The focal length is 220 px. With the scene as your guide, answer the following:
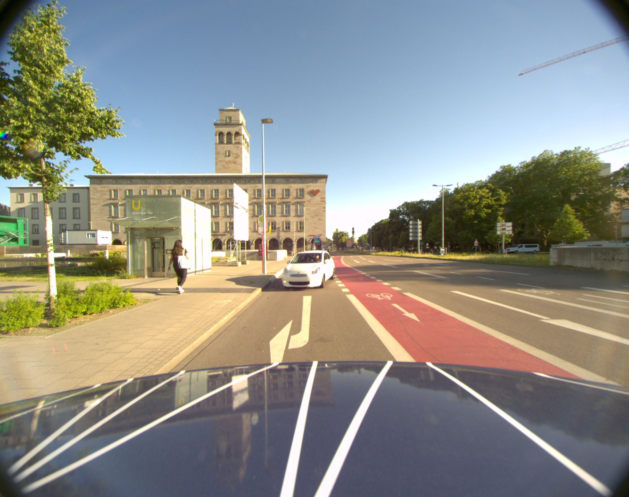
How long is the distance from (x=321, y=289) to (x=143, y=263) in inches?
369

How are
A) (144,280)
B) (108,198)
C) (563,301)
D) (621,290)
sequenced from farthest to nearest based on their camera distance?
1. (108,198)
2. (144,280)
3. (621,290)
4. (563,301)

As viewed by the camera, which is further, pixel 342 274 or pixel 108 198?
pixel 108 198

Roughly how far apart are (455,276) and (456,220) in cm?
5365

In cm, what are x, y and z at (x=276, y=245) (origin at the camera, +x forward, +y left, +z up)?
(5946, 1057, 132)

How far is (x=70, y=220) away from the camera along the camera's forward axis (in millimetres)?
58304

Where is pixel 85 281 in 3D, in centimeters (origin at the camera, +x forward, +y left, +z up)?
(1078, 1125, -147)

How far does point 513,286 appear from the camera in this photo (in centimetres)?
845

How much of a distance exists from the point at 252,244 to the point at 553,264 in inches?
2064

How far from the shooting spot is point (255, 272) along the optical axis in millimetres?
14920

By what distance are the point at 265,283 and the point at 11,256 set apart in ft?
179

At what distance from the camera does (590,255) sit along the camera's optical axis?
10.7m

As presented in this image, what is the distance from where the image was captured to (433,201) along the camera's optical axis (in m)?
71.7

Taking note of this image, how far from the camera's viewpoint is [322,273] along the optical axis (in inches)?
347

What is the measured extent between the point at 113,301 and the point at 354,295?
22.6 ft

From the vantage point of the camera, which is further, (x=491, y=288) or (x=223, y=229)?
(x=223, y=229)

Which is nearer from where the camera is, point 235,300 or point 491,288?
point 235,300

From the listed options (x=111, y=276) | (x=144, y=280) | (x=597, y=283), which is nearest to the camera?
(x=597, y=283)

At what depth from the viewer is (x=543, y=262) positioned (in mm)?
13052

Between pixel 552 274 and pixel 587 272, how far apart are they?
130 cm

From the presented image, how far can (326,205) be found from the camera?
184ft

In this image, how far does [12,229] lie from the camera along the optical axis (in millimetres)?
44393

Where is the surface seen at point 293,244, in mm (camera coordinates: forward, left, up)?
(59504, 6006, 1838)
